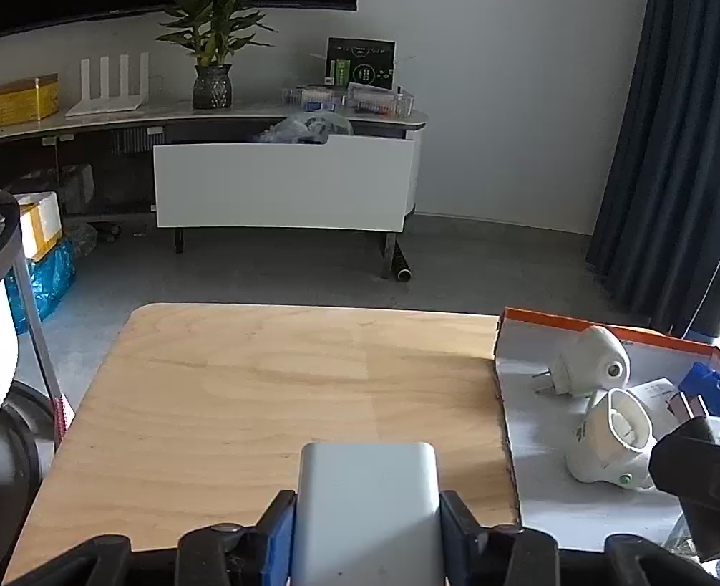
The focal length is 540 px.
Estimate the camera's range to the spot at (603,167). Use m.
The camera is 1.638 metres from the spot at (603,167).

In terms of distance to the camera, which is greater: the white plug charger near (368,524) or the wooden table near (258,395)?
My answer is the wooden table.

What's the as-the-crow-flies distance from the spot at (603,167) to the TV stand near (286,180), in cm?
Straight line: 108.8 centimetres.

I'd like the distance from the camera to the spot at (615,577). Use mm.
About 73 millimetres.

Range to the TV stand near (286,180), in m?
Close to 1.186 metres.

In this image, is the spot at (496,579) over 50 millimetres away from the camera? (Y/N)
Y

